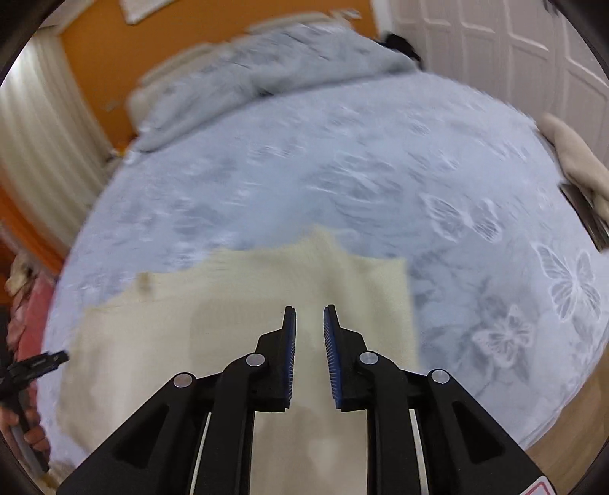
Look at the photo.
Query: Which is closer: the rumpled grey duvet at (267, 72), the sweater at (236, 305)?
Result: the sweater
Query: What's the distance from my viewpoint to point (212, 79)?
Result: 0.970 m
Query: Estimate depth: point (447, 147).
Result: 0.350 m
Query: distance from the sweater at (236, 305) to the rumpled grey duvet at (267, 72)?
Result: 0.968 m
